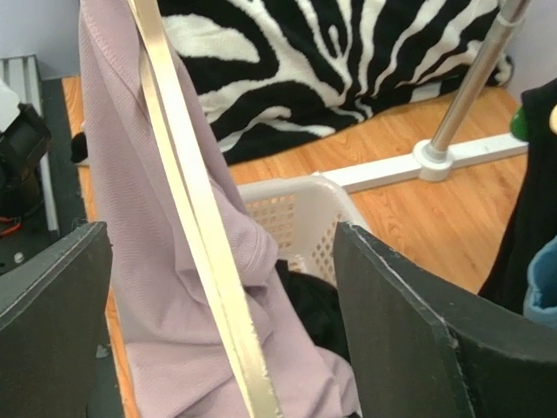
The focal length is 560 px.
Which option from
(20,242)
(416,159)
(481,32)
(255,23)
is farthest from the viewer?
(481,32)

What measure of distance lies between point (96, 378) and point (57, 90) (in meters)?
0.467

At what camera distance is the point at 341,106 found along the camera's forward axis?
84.2 centimetres

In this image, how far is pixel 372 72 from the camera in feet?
2.669

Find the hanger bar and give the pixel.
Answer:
(199, 209)

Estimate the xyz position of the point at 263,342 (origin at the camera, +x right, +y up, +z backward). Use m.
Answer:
(-0.014, -0.109, -0.472)

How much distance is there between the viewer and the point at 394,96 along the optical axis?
884 millimetres

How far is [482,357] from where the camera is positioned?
6.7 centimetres

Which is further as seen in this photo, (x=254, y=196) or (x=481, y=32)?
(x=481, y=32)

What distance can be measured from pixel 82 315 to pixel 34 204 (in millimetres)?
599

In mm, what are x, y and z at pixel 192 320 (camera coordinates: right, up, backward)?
(-68, -86, -439)

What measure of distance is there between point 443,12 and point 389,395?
2.628 ft

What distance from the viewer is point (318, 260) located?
66.5 centimetres

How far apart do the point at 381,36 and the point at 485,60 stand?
175 mm

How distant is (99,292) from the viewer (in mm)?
131

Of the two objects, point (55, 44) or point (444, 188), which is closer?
point (444, 188)

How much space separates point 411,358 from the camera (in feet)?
0.305

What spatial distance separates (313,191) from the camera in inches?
24.99
